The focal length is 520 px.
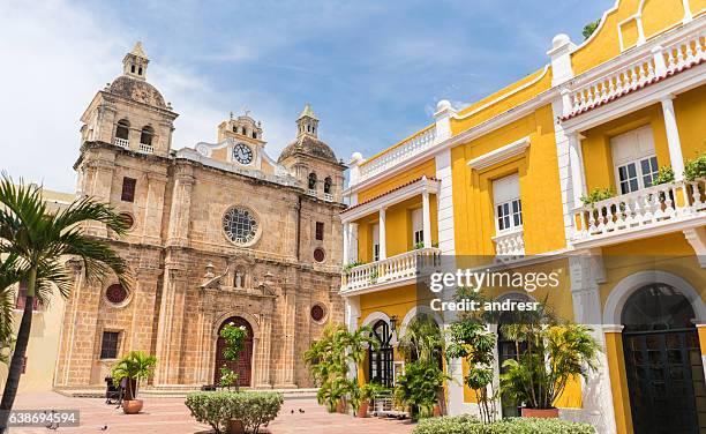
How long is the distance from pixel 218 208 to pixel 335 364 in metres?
15.4

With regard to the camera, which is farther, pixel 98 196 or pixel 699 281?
pixel 98 196

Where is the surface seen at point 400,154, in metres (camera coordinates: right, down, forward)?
(1.53, -2.01, 16.45)

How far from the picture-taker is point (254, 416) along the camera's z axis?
1012cm

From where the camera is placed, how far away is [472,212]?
13.3 m

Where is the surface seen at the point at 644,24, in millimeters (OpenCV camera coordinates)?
(6136, -4046, 10867)

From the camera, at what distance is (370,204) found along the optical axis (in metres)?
16.2

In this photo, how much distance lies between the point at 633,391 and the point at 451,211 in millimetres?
6063

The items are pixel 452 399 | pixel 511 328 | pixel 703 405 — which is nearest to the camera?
pixel 703 405

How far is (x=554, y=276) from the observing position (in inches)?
439

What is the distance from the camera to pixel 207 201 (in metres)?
28.1

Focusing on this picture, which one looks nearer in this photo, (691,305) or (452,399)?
(691,305)

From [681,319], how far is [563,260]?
242cm

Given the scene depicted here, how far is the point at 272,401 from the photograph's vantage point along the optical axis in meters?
10.3

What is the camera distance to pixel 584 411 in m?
9.98

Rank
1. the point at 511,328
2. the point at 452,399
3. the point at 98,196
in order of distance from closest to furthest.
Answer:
the point at 511,328, the point at 452,399, the point at 98,196

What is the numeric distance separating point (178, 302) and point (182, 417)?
11271 mm

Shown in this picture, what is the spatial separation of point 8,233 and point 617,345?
10.9 metres

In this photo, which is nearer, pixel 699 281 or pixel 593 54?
pixel 699 281

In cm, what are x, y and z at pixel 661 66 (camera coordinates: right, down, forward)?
(588, -287, 984)

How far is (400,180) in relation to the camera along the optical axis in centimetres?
1625

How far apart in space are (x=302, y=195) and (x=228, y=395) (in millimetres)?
22881

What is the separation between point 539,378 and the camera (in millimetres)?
10125
